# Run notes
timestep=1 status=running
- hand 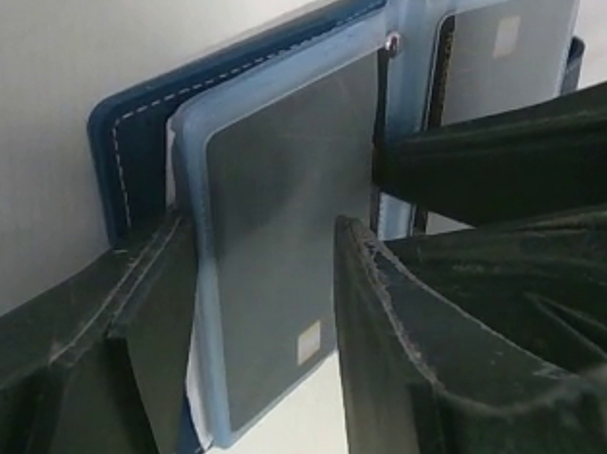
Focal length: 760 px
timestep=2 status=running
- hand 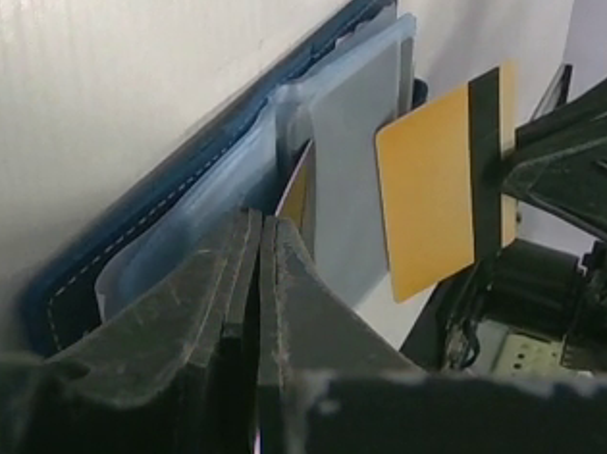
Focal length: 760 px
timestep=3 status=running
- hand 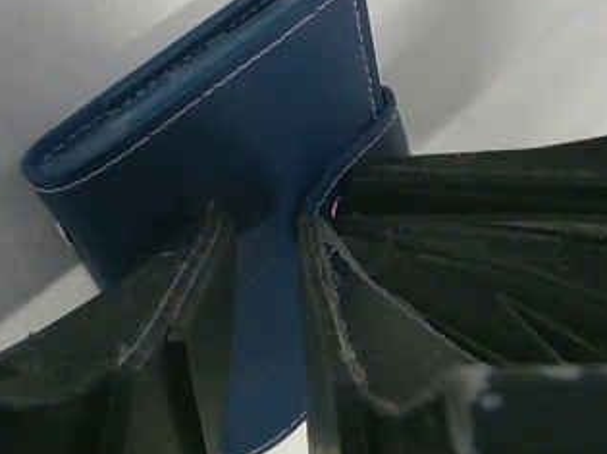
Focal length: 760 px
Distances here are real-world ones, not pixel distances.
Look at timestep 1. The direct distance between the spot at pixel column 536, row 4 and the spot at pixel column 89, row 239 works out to 131 mm.
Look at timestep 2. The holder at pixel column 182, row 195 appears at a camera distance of 150 mm.
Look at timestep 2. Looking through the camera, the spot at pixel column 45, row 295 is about 126 mm away.
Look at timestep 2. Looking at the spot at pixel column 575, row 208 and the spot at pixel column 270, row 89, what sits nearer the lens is the spot at pixel column 270, row 89.
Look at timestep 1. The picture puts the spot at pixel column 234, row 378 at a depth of 179 mm.
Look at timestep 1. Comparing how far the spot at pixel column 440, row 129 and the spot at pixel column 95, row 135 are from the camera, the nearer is the spot at pixel column 95, row 135.
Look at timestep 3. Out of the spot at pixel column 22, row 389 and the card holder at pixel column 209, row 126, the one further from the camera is the card holder at pixel column 209, row 126.
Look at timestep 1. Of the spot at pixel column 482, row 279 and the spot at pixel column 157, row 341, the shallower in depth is the spot at pixel column 157, row 341.
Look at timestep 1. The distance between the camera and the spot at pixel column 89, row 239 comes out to 139 mm.
